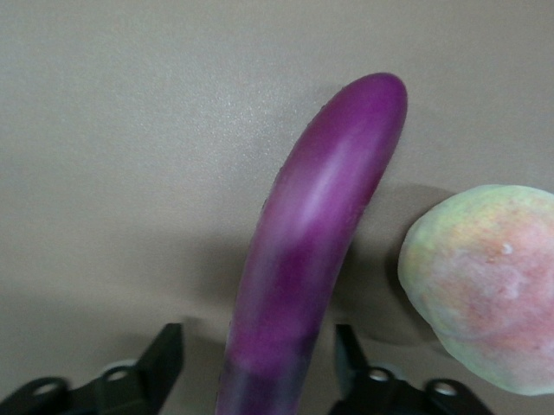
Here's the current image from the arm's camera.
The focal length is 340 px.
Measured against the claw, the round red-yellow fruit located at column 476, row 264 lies right.
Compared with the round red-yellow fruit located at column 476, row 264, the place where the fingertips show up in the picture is lower.
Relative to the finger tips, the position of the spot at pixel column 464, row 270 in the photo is higher.
